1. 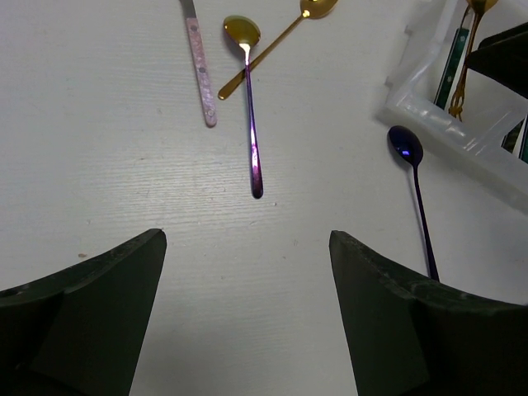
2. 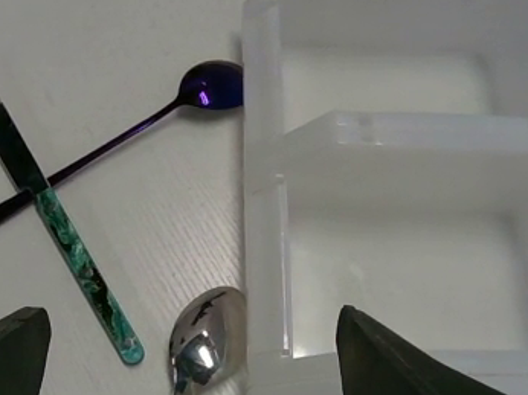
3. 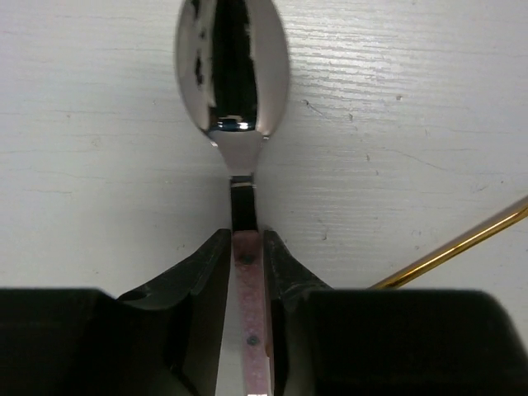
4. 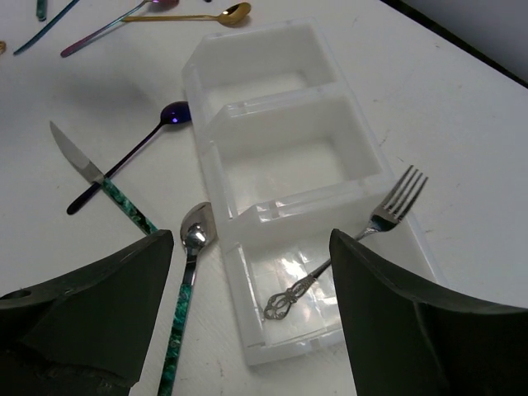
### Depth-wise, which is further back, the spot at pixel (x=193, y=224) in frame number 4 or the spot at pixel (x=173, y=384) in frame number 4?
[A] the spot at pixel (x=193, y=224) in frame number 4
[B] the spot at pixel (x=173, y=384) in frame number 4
[A] the spot at pixel (x=193, y=224) in frame number 4

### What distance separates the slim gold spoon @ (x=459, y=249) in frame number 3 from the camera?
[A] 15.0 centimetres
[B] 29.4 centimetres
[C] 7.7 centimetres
[A] 15.0 centimetres

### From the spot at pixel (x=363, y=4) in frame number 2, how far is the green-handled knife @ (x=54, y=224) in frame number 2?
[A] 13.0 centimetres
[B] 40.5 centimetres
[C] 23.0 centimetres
[C] 23.0 centimetres

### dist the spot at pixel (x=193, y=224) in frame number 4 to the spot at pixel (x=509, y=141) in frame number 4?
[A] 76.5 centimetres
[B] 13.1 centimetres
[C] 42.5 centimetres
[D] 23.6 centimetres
[C] 42.5 centimetres

